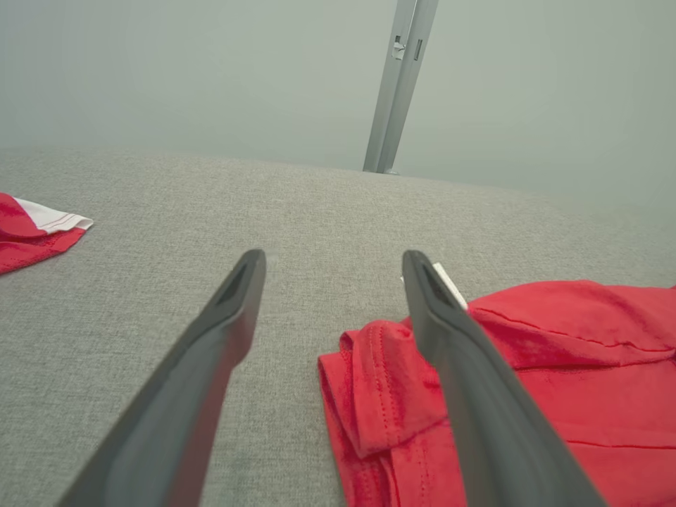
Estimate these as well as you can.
From the lens, the metal post seen at (x=397, y=85) is about 24.6 inches away.
The direct distance between the surface at (x=64, y=198) and the surface at (x=3, y=179) works out to 2.9 inches.
Weighing the garment seen at (x=577, y=365) against the surface at (x=568, y=120) for camera distance, the nearer is the garment seen at (x=577, y=365).
In this image, the depth of the surface at (x=3, y=179) is roughly 10.7 inches.
